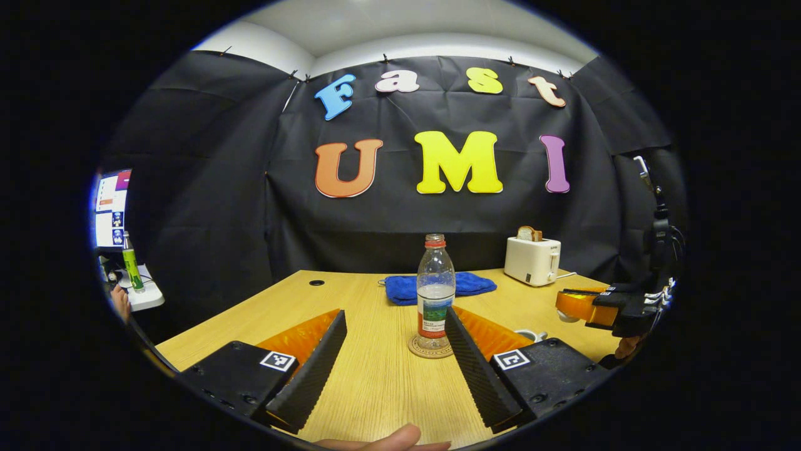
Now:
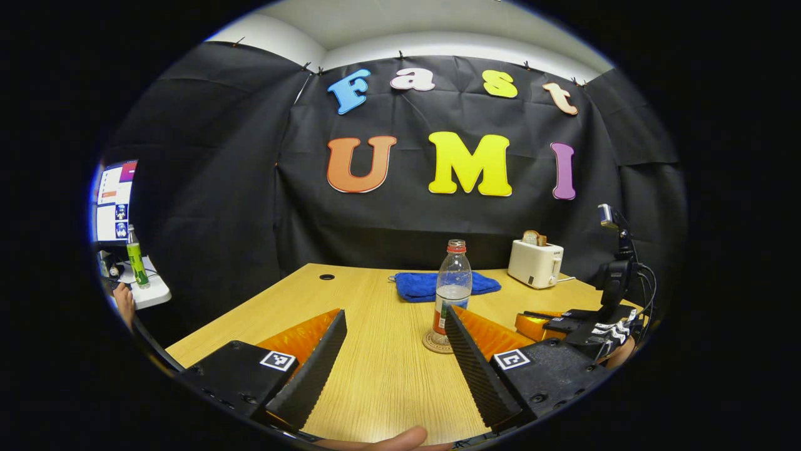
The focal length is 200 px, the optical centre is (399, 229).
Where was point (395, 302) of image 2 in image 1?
[384, 305]
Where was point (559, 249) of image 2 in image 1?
[556, 243]
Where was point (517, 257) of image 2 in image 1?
[512, 255]
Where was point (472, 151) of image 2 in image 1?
[459, 149]
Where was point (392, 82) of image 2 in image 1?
[376, 86]
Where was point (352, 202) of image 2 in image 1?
[341, 207]
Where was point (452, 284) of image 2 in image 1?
[434, 283]
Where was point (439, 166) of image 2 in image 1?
[426, 166]
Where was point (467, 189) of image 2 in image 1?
[456, 188]
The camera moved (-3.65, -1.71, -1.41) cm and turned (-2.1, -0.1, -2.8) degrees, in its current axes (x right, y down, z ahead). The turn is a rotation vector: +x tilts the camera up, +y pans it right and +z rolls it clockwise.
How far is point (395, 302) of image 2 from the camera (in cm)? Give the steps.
In image 1: (384, 305)
Lens distortion: too large to triangulate
Estimated depth: about 48.9 cm
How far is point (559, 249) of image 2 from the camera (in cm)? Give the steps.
In image 1: (556, 243)
Lens distortion: too large to triangulate
Estimated depth: about 51.2 cm
